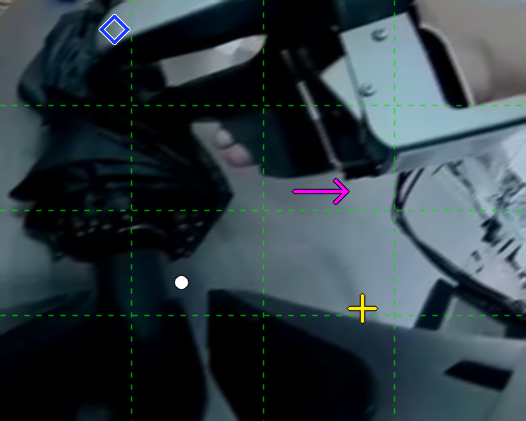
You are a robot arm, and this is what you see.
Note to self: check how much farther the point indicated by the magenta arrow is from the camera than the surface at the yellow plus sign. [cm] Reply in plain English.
From the camera, the point indicated by the magenta arrow is more distant than the surface at the yellow plus sign by 15.7 centimetres.
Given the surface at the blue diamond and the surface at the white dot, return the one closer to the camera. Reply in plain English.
When the surface at the blue diamond and the surface at the white dot are compared by distance to the camera, the closer is the surface at the blue diamond.
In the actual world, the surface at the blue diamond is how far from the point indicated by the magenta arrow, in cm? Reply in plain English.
Measured point to point, the surface at the blue diamond and the point indicated by the magenta arrow are 34.8 centimetres apart.
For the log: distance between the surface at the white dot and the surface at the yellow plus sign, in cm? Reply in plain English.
Straight-line distance, the surface at the white dot to the surface at the yellow plus sign: 15.5 centimetres.
